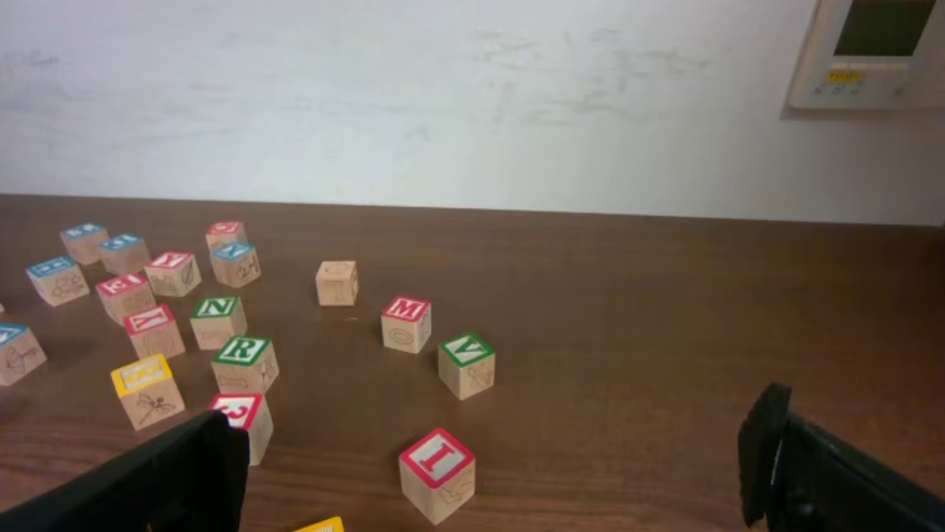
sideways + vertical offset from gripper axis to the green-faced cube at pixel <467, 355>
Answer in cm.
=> 0.2 left, 12.3 down
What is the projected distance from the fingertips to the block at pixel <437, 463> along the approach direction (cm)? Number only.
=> 11.6
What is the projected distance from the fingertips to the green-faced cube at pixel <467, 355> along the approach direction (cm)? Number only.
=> 20.4
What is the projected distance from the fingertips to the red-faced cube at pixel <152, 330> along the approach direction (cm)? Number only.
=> 22.6
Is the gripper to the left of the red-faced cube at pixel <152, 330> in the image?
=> no
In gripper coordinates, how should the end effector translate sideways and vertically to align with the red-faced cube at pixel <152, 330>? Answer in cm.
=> 23.4 left, 11.9 down
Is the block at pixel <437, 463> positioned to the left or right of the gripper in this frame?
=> left
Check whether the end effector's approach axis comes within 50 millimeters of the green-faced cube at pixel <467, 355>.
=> no
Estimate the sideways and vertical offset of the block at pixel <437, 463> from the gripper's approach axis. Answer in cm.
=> 1.7 left, 13.0 down
